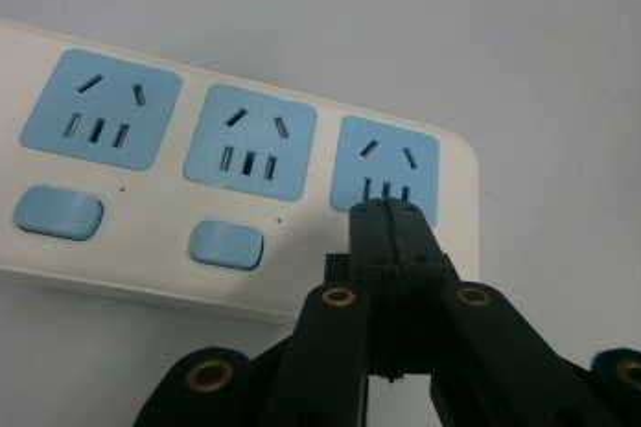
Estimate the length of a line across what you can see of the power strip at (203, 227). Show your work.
Real size: about 7.1 cm
Opposite edges: (190, 309), (227, 76)
Apparent size = sqrt((227 - 190)^2 + (309 - 76)^2) = 236 px
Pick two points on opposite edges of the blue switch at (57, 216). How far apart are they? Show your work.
Real size: about 1.2 cm
Opposite edges: (53, 236), (63, 189)
Apparent size = sqrt((63 - 53)^2 + (236 - 189)^2) = 48 px
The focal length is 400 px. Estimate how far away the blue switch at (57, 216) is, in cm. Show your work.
Depth = focal length * real size / apparent size = 400 * 1.2 / 48 = 10.0 cm
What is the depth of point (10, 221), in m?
0.097
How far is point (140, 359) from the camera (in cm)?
11.8
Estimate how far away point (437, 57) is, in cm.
19.1
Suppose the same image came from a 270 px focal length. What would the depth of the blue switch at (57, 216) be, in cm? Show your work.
Depth = focal length * real size / apparent size = 270 * 1.2 / 48 = 6.8 cm
